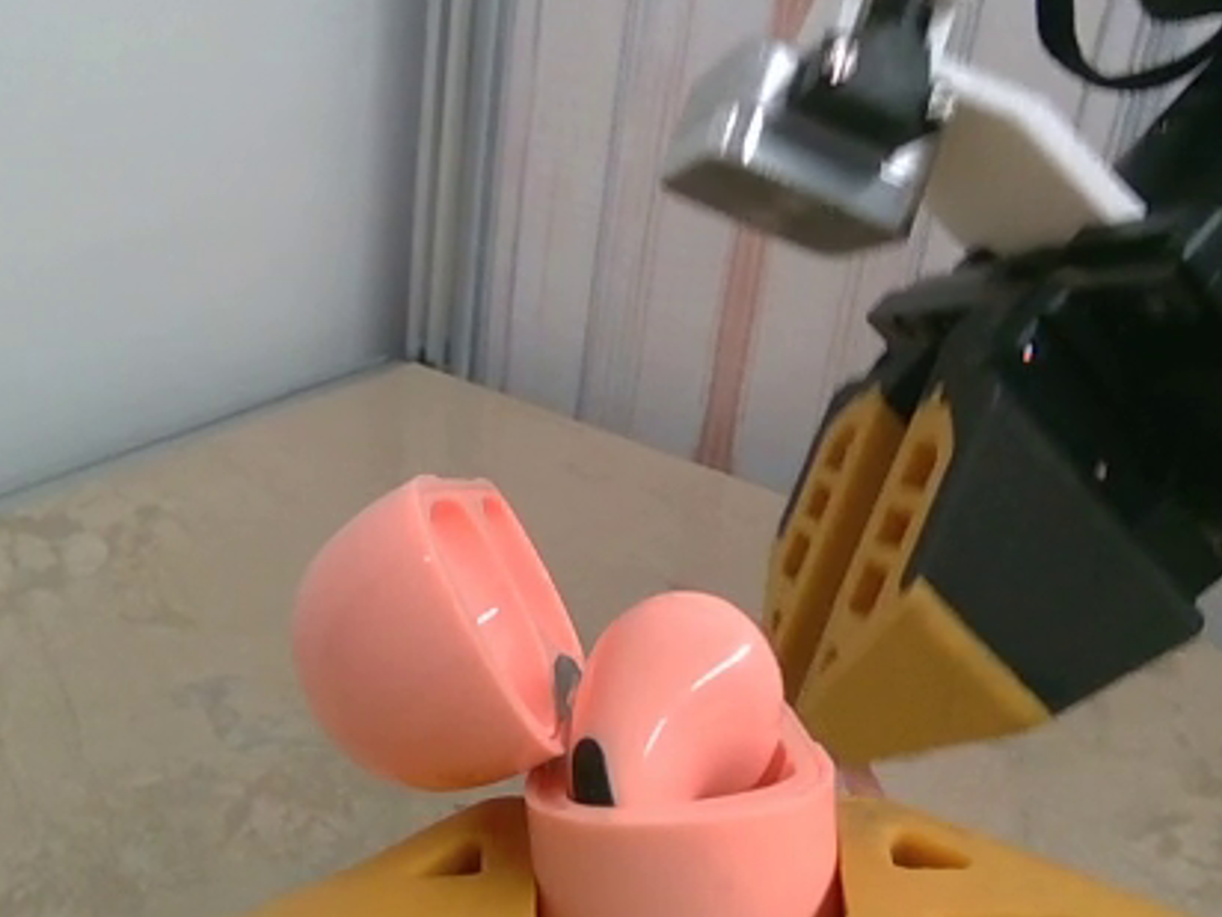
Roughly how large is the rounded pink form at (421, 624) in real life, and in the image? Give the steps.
Real size ~ 2.0 cm
Edge pixels: (365, 511), (499, 779)
Size in the image = sqrt((499 - 365)**2 + (779 - 511)**2) = 300 px
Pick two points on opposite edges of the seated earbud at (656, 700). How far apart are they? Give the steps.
Real size ~ 1.4 cm
Edge pixels: (576, 700), (781, 700)
Size in the image = 781 - 576 = 205 px
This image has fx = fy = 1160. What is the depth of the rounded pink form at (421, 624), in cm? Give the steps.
Distance = focal length * real size / size in the image = 1160 * 2.0 / 300 = 7.7 cm
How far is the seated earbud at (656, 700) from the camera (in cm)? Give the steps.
Distance = focal length * real size / size in the image = 1160 * 1.4 / 205 = 7.9 cm
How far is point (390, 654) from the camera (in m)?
0.07
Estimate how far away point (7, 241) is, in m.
0.67
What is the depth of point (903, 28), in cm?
19.0
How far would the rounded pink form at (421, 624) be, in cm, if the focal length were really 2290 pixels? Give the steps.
Distance = focal length * real size / size in the image = 2290 * 2.0 / 300 = 15.3 cm
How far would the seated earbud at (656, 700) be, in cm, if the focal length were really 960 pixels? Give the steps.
Distance = focal length * real size / size in the image = 960 * 1.4 / 205 = 6.6 cm
